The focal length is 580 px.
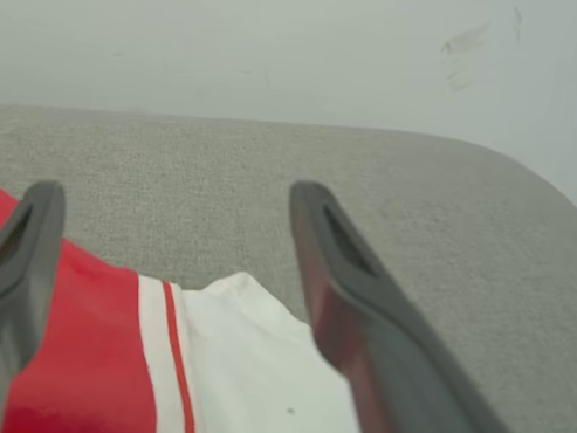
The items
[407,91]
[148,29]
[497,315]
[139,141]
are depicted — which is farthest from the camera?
[407,91]

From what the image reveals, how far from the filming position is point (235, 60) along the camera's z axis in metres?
0.61

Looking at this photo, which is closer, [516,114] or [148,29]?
[148,29]

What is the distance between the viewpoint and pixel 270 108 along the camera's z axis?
657mm

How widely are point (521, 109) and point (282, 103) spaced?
0.906 feet

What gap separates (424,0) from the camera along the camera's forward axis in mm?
612

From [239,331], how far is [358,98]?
1.546ft

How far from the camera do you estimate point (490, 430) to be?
0.07m

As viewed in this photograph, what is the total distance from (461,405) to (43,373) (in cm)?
15.3

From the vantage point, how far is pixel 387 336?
0.08 m

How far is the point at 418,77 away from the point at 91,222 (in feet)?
1.54

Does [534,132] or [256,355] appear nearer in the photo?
[256,355]

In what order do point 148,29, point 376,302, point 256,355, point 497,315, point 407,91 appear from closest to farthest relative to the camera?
point 376,302, point 256,355, point 497,315, point 148,29, point 407,91

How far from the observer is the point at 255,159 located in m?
0.40

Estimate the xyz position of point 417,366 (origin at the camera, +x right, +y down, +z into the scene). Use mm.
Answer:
(15, 18, 77)

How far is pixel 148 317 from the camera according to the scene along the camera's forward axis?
0.23 metres

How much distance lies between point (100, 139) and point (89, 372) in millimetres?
224

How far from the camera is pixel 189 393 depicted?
0.21 meters

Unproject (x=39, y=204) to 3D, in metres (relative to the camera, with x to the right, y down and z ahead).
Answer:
(-0.043, -0.002, 0.094)

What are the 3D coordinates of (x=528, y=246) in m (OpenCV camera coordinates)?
(0.141, 0.017, 0.379)

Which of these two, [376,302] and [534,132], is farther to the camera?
[534,132]

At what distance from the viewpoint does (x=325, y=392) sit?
0.787ft

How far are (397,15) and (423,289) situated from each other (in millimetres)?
392
